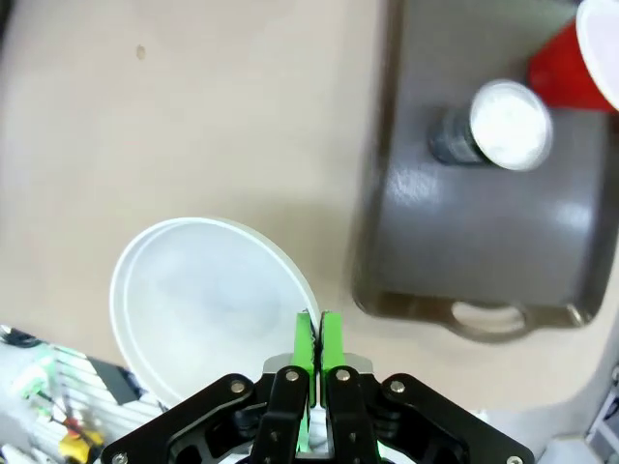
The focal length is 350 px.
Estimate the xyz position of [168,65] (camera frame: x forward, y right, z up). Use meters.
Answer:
(0.290, -0.140, 0.168)

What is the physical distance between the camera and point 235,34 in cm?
28.2

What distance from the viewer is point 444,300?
0.320m

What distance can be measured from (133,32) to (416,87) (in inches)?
11.29

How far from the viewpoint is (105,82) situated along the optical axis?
0.969 ft

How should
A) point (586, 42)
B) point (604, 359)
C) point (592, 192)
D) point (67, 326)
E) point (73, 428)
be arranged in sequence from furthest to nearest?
point (604, 359), point (73, 428), point (67, 326), point (592, 192), point (586, 42)

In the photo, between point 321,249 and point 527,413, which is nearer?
point 321,249

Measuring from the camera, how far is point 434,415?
0.292 feet

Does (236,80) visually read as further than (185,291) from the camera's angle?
Yes

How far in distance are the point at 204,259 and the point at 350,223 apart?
16.0 centimetres

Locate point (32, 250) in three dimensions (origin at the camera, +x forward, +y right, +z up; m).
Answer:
(0.340, -0.354, -0.014)

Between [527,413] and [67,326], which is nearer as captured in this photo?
[67,326]

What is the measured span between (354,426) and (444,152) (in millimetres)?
237

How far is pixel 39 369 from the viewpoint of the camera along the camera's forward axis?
0.522 metres

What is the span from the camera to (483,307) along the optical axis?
12.59 inches

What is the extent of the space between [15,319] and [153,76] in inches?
15.46

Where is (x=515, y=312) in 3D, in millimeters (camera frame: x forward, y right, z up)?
(318, 208, -76)

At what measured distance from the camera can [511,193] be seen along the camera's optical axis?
295 mm

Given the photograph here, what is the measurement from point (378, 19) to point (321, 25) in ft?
0.172

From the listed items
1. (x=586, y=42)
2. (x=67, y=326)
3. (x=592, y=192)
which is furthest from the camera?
(x=67, y=326)

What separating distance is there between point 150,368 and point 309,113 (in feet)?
0.783

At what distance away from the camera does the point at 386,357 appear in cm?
33.9

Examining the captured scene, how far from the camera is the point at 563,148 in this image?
28.2 centimetres
